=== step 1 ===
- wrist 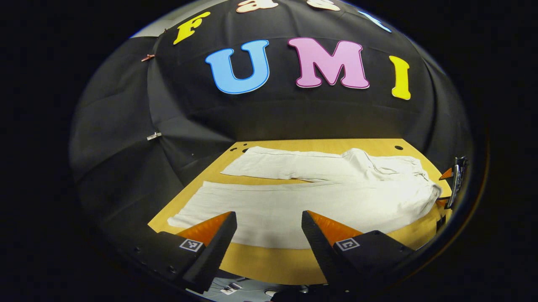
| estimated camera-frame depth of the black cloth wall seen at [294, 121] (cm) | 64.2 |
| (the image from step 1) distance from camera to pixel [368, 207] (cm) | 24.1 |
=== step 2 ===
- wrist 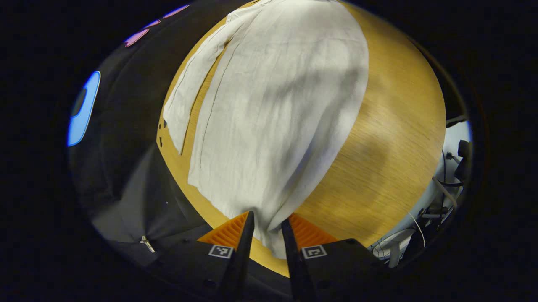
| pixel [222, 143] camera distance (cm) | 17.6 |
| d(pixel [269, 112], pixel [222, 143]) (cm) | 8.4 |
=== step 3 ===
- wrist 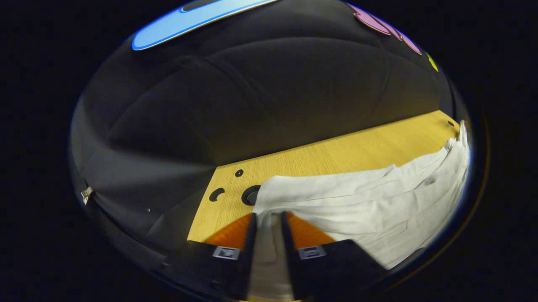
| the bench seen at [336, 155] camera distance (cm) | 26.0 |
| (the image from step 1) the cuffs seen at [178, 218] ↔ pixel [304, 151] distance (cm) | 58.8 |
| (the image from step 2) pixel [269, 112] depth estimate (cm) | 13.2 |
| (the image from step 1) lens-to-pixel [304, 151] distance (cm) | 60.2 |
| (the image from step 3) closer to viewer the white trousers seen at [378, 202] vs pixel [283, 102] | white trousers seen at [378, 202] |
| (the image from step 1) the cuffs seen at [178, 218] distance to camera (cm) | 29.4 |
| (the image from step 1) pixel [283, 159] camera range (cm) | 56.2 |
